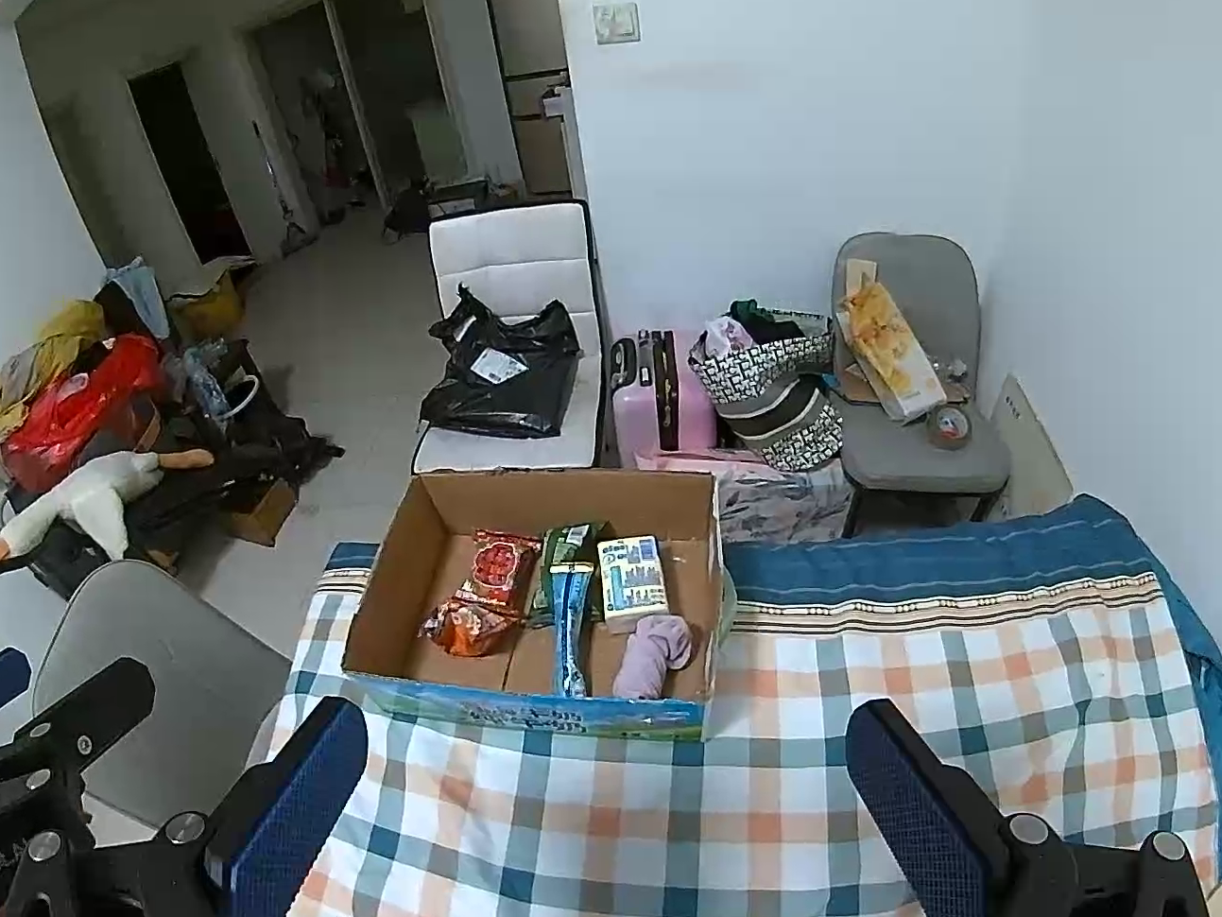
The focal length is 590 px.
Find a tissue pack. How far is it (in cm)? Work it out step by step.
Pixel: (631, 579)
Opposite edges: (601, 588), (664, 577)
Apparent size = sqrt((664 - 601)^2 + (588 - 577)^2) = 64 px
Physical size ≈ 6.5 cm
Depth = focal length * physical size / apparent size = 590 * 6.5 / 64 = 59.9 cm
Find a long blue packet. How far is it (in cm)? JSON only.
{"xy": [570, 627], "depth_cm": 57.5}
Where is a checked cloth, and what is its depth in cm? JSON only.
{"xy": [657, 886], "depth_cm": 44.0}
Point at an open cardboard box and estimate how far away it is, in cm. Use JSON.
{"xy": [396, 583], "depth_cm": 59.8}
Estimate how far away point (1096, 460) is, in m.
0.77
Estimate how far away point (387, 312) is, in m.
2.72
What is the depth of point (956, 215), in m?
1.01
